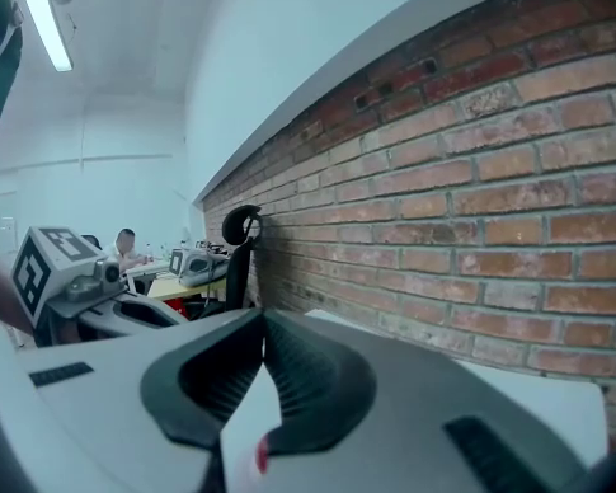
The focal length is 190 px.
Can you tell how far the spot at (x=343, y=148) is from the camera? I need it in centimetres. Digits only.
49.9
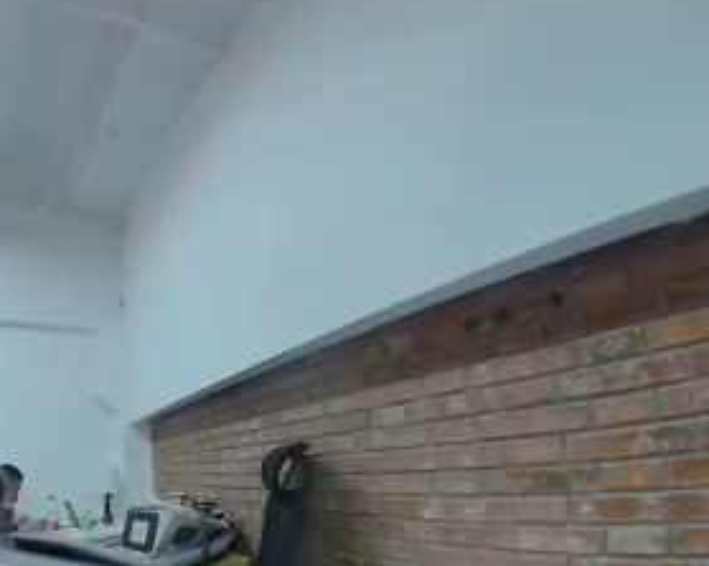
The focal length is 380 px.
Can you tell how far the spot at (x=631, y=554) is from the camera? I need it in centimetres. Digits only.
49.4
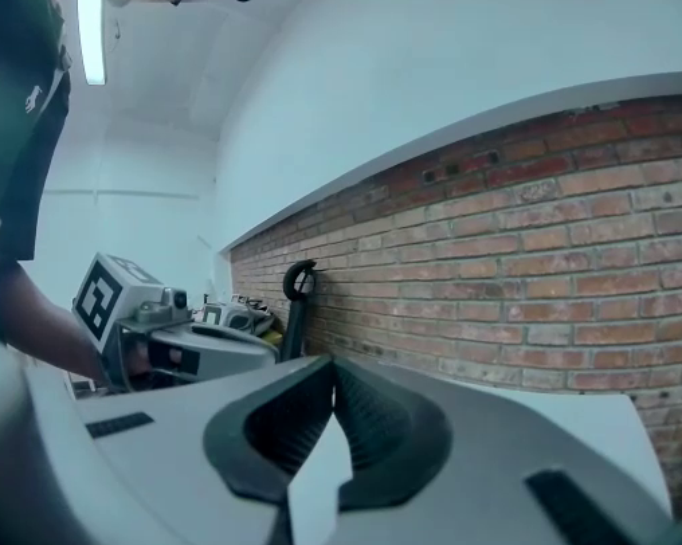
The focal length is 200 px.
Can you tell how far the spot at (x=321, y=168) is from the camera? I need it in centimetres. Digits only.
68.3
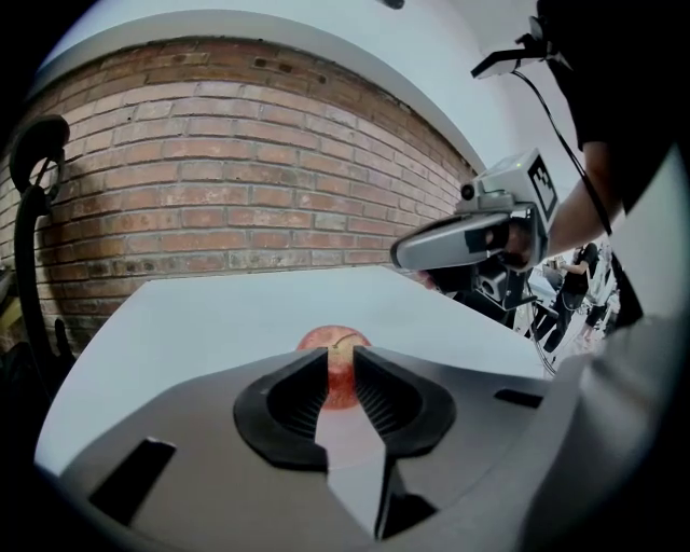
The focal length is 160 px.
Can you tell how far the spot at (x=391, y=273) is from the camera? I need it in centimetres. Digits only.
58.5
